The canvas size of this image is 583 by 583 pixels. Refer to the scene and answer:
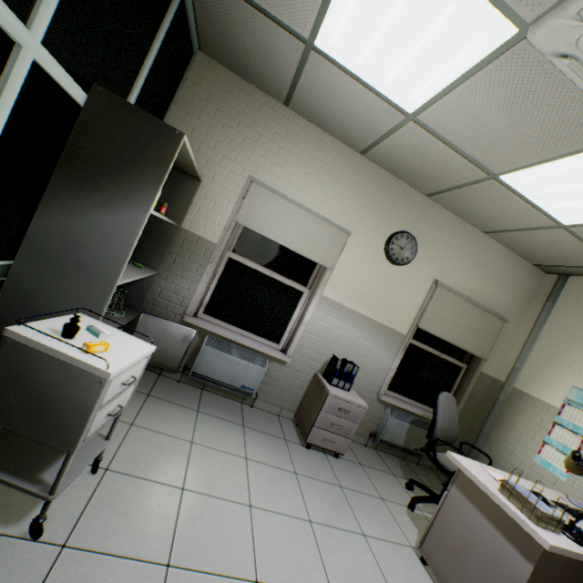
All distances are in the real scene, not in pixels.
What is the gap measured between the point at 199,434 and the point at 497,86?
136 inches

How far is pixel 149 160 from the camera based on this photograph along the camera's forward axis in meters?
1.79

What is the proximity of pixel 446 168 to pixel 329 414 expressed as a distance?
2844 mm

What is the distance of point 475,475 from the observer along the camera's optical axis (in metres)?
2.17

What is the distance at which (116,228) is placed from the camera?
5.89ft

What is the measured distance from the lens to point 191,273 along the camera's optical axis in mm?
3240

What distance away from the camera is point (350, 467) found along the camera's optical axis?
10.6 feet

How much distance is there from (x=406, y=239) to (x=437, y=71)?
6.39 ft

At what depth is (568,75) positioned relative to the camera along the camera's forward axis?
1578 mm

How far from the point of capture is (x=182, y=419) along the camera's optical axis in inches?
106

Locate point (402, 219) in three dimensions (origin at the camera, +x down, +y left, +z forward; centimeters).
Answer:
(-91, -140, 368)

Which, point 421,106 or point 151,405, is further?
point 151,405

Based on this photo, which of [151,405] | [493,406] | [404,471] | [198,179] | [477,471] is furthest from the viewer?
[493,406]

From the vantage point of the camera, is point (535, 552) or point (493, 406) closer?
point (535, 552)

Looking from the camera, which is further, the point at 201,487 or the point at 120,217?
the point at 201,487

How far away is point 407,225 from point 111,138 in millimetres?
3225

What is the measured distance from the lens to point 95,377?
51.4 inches

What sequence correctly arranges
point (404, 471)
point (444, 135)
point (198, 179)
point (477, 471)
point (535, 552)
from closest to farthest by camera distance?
point (535, 552) < point (477, 471) < point (444, 135) < point (198, 179) < point (404, 471)

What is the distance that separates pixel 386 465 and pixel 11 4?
479cm

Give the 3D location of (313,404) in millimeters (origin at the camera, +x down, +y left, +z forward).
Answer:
(1306, -257, 3357)

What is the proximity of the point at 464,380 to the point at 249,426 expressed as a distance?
3.23m

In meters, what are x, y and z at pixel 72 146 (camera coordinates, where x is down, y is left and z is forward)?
(-0.84, 1.27, 1.69)

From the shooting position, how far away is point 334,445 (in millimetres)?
3246
